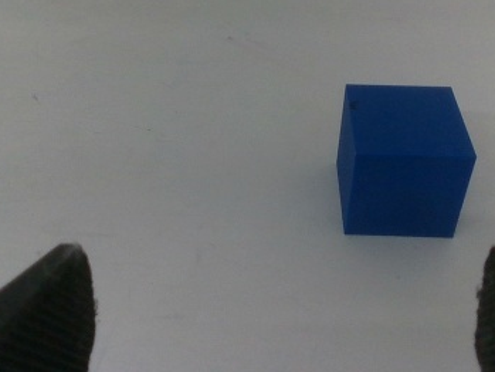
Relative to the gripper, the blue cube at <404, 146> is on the right.
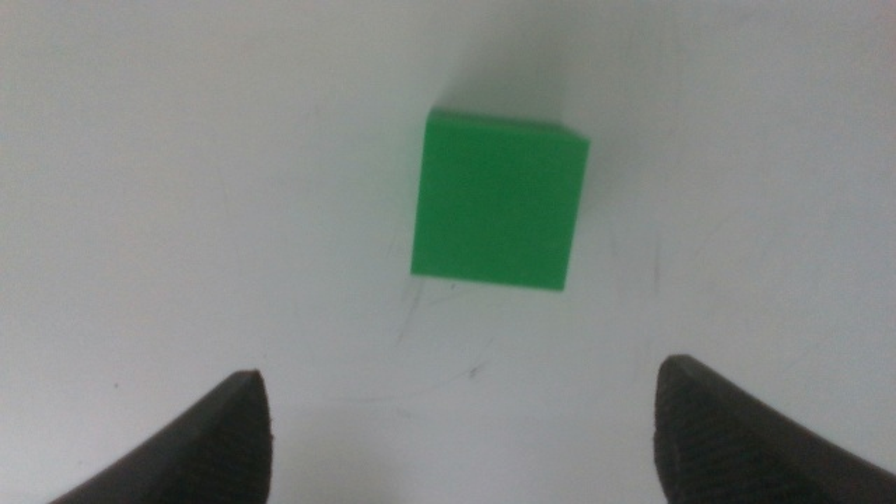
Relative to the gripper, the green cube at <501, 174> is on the right.
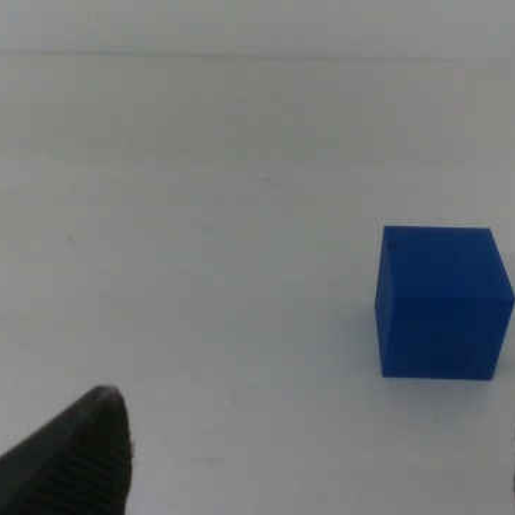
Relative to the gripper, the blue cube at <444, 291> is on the right.
